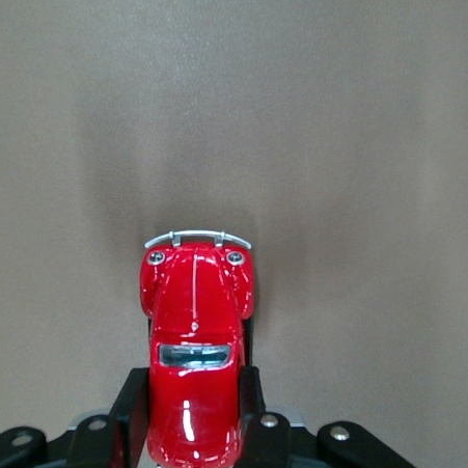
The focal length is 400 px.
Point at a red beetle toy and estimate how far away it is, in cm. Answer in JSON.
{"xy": [197, 284], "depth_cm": 14.2}
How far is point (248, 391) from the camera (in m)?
0.139
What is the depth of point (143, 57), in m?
0.157
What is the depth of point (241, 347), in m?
0.145
